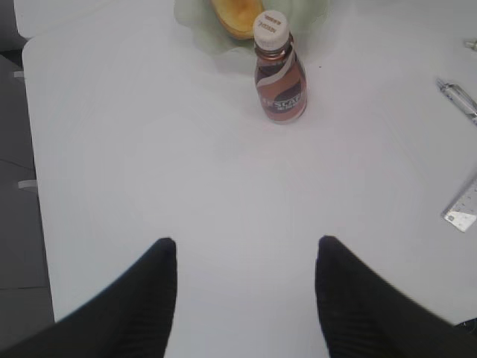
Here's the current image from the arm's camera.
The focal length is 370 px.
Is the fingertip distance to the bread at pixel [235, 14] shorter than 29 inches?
Yes.
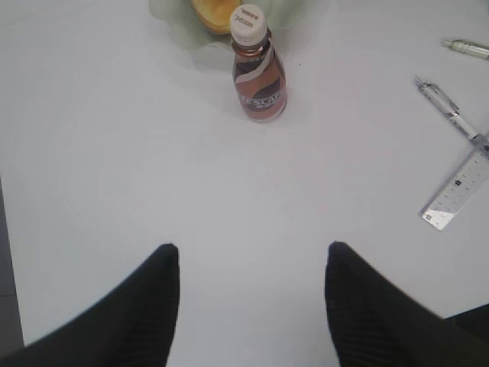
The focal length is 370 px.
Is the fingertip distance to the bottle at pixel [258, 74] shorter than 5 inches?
No.
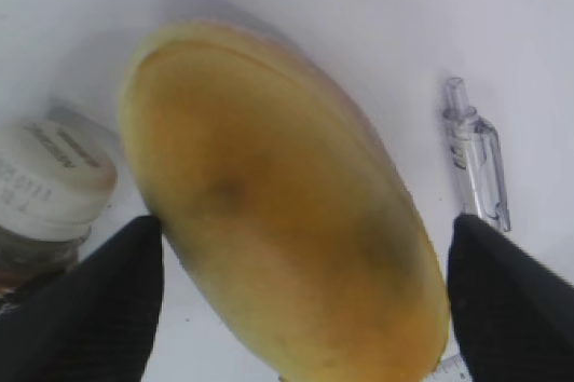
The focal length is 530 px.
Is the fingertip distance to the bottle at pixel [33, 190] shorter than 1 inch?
No.
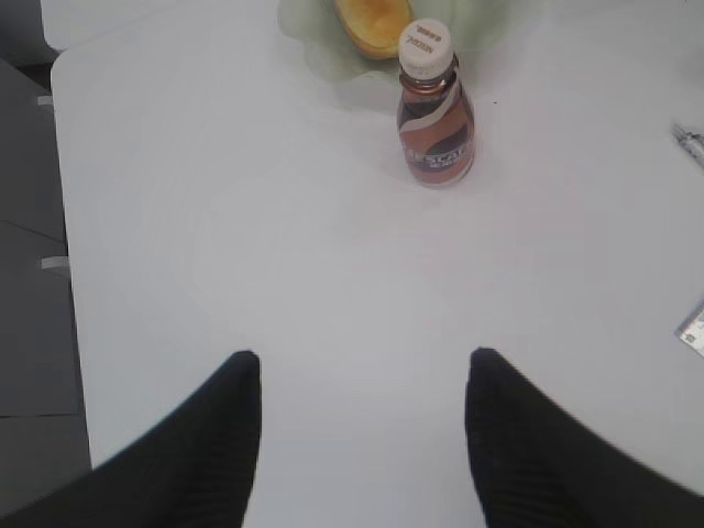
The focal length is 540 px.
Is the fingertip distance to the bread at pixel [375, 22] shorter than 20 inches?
Yes.
